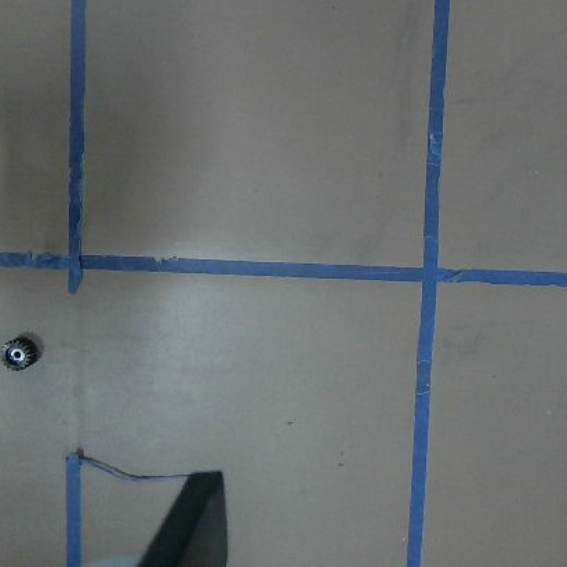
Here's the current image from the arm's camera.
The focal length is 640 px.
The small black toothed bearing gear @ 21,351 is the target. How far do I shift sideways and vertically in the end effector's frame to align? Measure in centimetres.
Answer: 25.3 centimetres to the left, 4.3 centimetres down
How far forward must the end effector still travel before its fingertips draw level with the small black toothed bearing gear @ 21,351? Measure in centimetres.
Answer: about 27.9 centimetres
